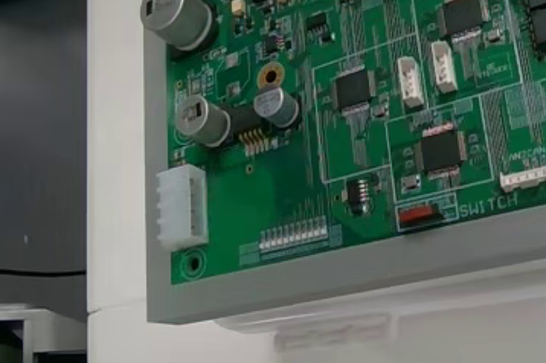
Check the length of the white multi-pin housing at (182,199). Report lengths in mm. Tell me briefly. Looks like 24 millimetres.
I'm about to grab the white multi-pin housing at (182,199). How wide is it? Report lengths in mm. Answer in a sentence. I'd say 14 millimetres.
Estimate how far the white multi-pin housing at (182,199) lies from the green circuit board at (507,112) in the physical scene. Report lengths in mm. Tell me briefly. About 95 millimetres apart.
